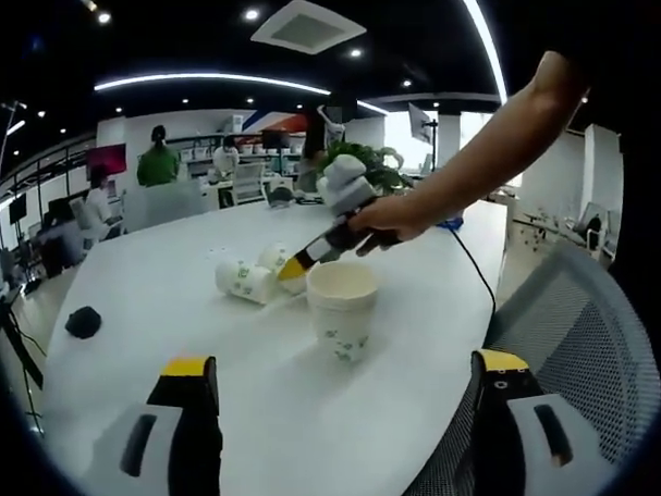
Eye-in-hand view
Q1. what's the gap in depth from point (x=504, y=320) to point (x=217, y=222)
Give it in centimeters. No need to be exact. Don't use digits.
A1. Fifty-nine centimetres

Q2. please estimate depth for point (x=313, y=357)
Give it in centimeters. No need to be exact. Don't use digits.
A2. Twenty-five centimetres

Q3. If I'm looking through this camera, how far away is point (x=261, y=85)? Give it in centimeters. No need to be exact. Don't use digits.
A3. Three hundred ninety centimetres

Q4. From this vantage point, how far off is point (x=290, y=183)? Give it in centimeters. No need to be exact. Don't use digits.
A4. Three hundred thirty-four centimetres

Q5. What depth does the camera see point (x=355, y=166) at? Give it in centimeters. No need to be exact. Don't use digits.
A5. Thirty centimetres

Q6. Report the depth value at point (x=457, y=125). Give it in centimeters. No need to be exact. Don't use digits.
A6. Four hundred forty-one centimetres

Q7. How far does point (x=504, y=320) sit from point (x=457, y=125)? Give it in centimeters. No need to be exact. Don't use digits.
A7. Five hundred eighty-seven centimetres

